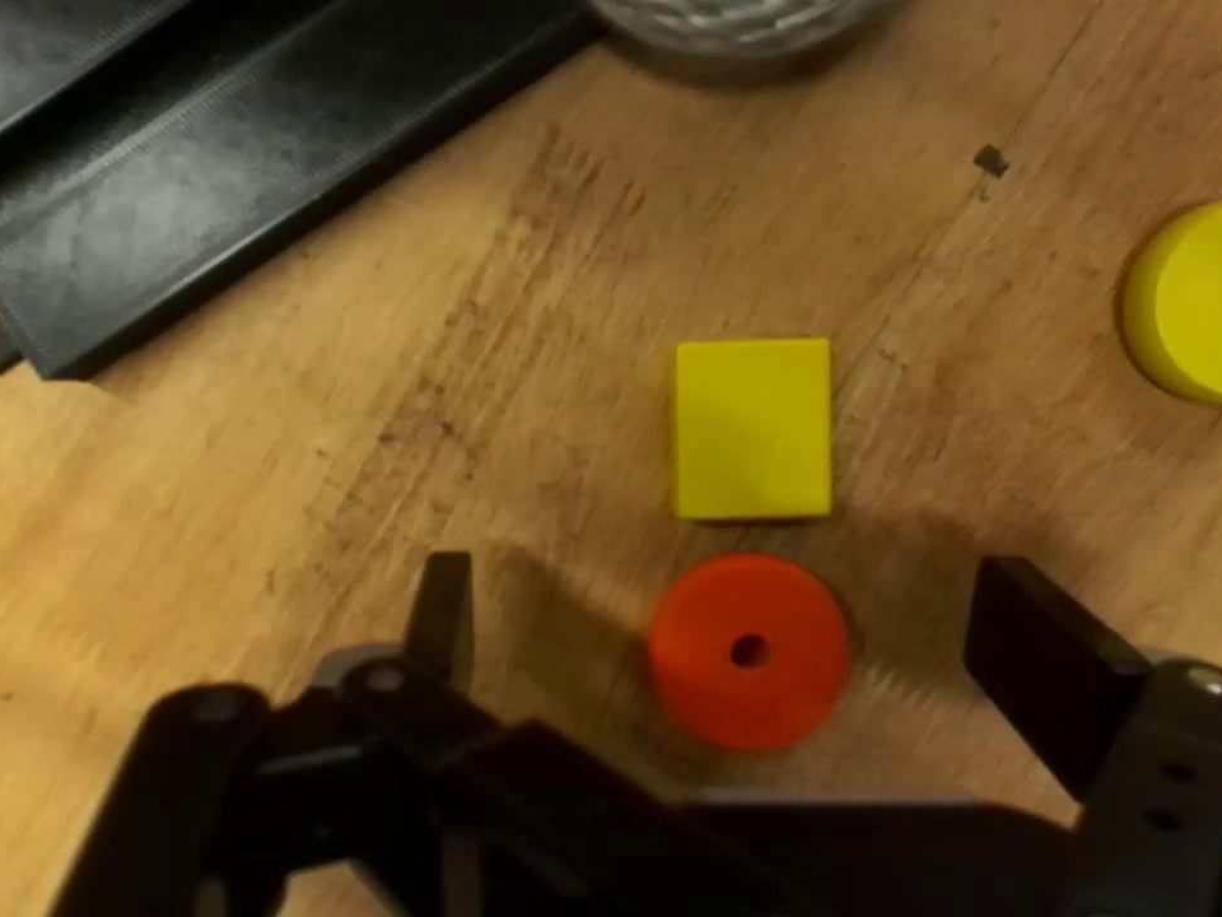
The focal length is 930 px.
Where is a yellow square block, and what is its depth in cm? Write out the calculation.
Location: (754, 429)
Opposite edges: (751, 340), (751, 518)
Span in pixels = 518 - 340 = 178 px
True span: about 3.2 cm
Depth = focal length * true span / span in pixels = 930 * 3.2 / 178 = 16.7 cm
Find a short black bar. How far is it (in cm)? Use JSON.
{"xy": [239, 167], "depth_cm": 15.6}
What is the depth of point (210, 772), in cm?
9.6
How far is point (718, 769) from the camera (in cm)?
18.2
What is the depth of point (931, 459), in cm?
17.8
